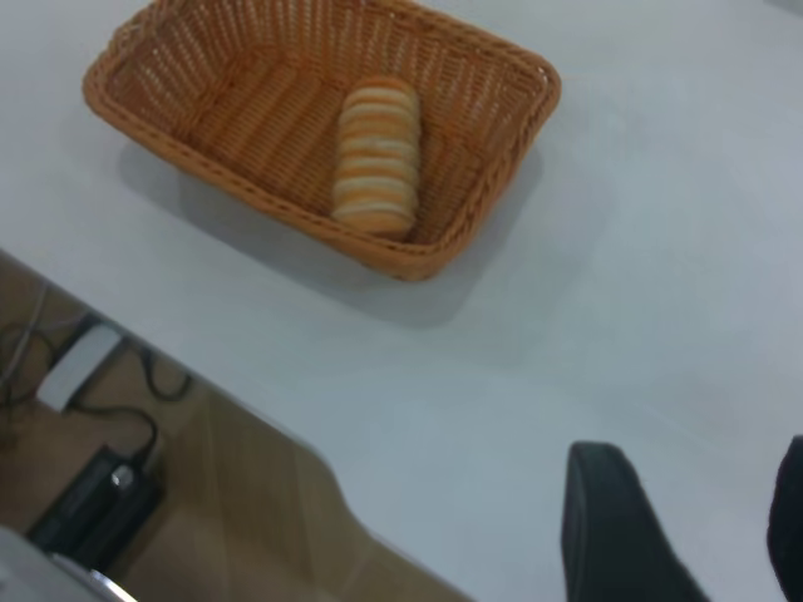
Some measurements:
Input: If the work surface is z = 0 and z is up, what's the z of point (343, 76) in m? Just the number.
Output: 0.018
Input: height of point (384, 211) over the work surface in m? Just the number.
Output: 0.054
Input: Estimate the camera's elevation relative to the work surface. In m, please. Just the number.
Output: 0.495
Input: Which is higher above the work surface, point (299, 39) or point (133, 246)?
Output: point (299, 39)
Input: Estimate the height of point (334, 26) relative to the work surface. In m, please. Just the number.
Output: 0.053
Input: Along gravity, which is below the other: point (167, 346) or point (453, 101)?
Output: point (167, 346)
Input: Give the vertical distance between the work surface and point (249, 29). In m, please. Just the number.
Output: 0.033
